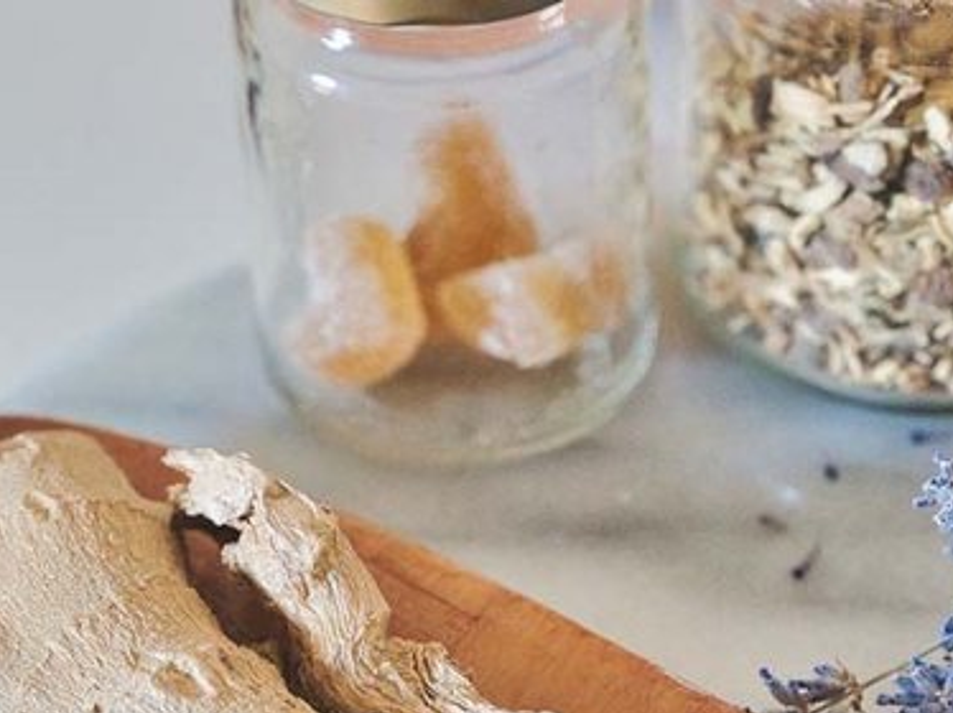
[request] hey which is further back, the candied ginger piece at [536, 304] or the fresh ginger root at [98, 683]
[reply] The candied ginger piece is farther.
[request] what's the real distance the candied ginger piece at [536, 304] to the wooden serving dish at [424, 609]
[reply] 7.2cm or so.
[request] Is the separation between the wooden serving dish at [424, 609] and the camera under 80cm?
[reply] yes
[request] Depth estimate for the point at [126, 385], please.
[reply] The point at [126, 385] sits about 66.1cm away.
